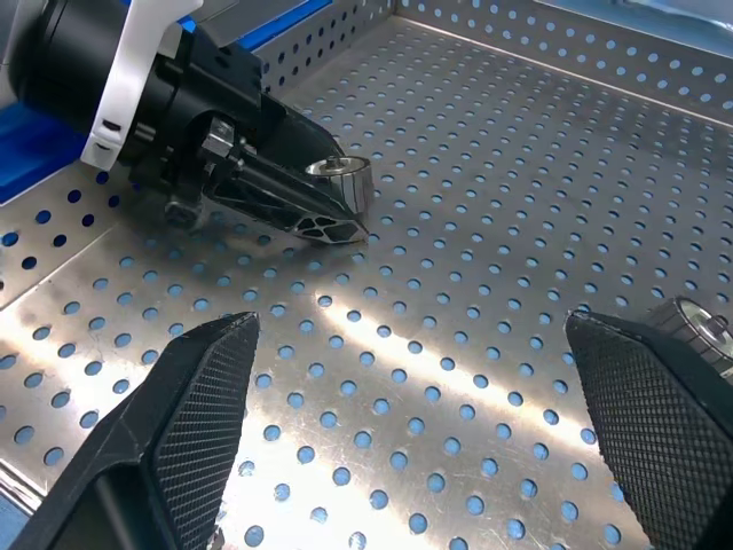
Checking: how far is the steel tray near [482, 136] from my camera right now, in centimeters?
32.7

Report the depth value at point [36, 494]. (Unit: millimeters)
168

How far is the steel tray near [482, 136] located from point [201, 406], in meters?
0.304

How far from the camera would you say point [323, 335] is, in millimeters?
216

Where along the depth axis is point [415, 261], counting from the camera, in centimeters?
24.8

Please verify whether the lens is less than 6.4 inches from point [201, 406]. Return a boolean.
True

